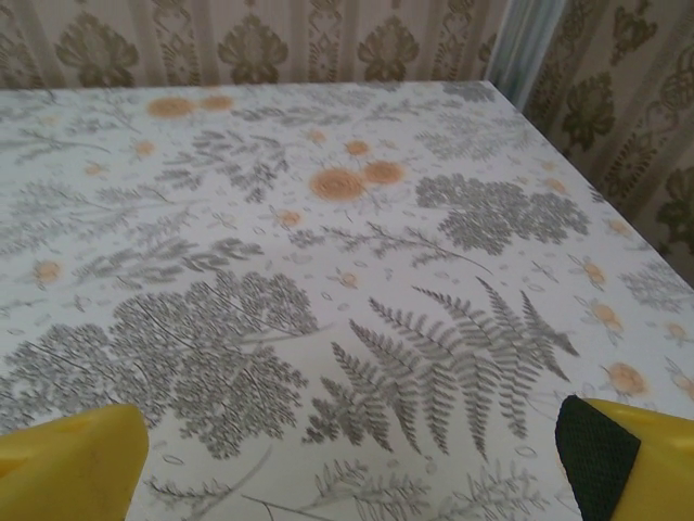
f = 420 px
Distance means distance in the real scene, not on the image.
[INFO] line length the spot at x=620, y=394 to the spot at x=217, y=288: 22.7 cm.
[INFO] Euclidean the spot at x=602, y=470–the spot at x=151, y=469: 17.0 cm.
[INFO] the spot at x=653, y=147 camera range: 33.6 cm.
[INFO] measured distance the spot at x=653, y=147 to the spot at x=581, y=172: 8.0 cm.
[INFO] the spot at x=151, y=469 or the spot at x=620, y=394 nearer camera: The spot at x=151, y=469.
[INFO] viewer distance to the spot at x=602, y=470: 8.2 cm.
